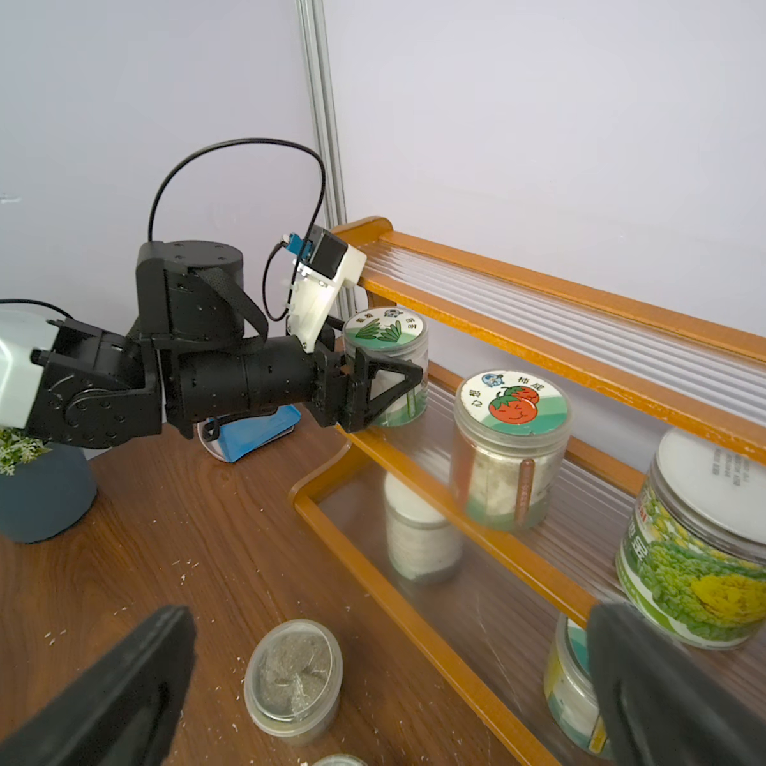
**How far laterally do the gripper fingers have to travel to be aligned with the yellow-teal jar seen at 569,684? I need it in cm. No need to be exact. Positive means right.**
14

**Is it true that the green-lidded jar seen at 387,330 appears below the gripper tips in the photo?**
no

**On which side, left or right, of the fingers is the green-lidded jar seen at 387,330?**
right

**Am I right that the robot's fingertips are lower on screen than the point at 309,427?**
yes

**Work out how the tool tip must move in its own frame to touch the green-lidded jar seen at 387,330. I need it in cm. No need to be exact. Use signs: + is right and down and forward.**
1, 5, 33

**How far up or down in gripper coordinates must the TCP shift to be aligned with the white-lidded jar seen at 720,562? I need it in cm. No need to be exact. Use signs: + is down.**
9

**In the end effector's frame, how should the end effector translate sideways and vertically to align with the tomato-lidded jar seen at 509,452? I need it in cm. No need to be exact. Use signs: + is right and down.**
9, 8

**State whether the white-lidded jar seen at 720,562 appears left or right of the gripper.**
right

